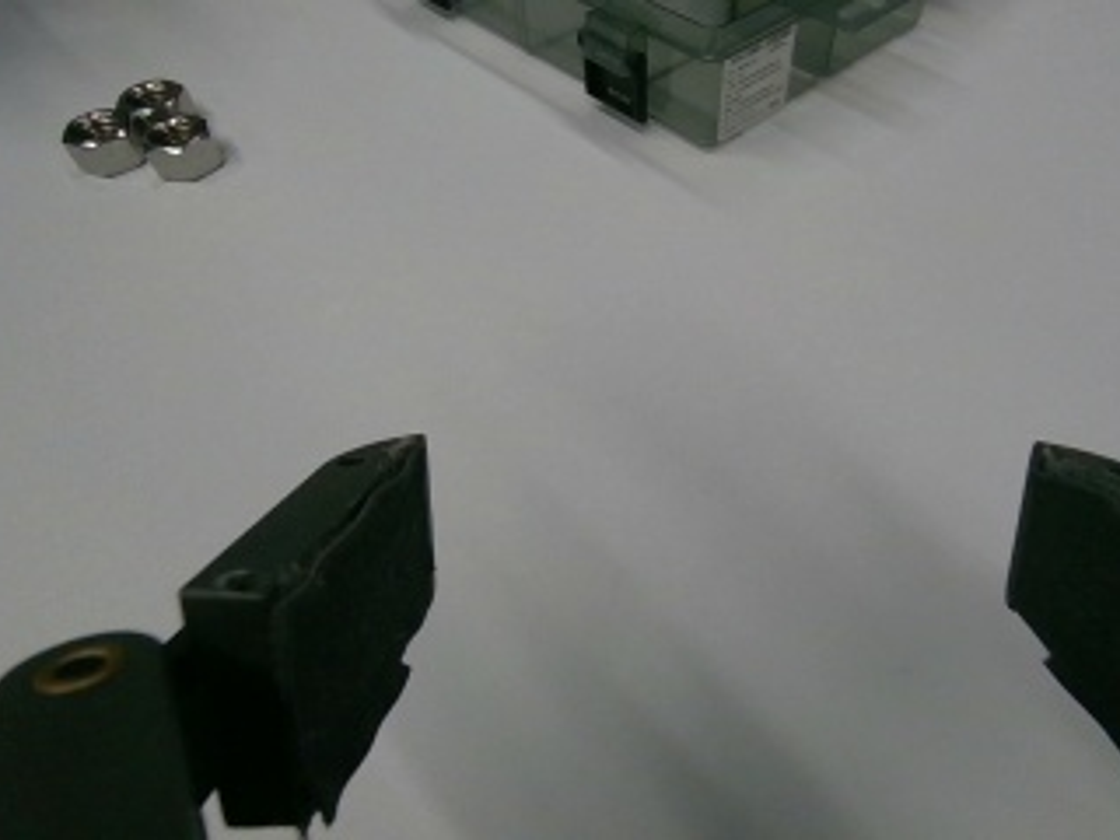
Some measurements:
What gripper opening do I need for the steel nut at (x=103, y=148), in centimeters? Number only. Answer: 2.0
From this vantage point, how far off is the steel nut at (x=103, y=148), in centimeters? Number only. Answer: 25.2
